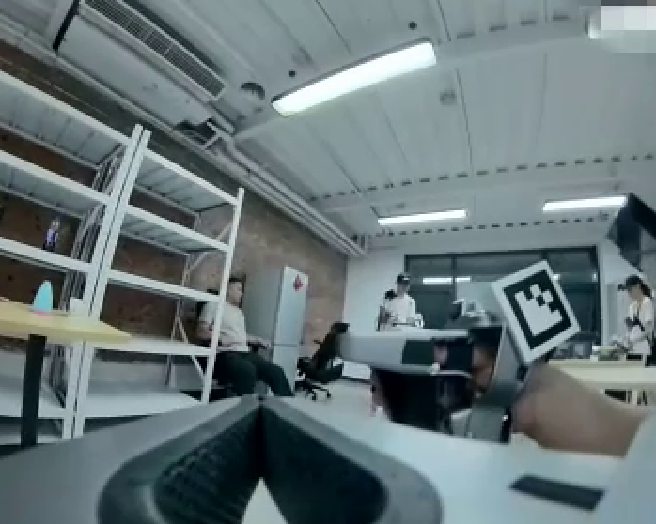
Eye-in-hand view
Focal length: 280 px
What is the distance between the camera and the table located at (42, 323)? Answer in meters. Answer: 0.629 meters, roughly.
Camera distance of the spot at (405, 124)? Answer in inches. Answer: 105.7 inches or so.
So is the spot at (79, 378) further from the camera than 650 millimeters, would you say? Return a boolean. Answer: True
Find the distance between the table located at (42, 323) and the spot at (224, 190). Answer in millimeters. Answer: Around 2585 millimeters.
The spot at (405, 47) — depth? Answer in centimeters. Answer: Close to 151.1 centimeters.
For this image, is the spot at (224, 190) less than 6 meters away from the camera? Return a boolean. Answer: True
